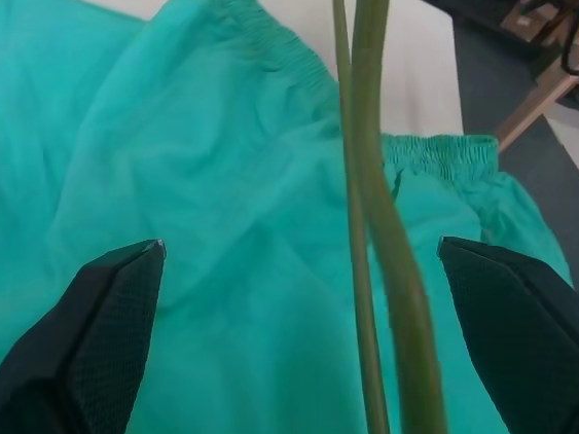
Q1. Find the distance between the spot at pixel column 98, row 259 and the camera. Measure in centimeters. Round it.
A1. ~8 centimeters

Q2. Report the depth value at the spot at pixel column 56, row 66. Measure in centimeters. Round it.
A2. ~20 centimeters

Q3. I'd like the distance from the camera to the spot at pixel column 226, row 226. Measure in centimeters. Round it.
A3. ~17 centimeters

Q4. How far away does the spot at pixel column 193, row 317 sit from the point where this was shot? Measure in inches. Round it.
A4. ~6 inches

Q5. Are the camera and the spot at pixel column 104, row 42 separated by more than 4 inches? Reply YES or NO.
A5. YES

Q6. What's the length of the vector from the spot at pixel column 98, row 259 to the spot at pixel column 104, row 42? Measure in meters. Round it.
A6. ~0.19 meters

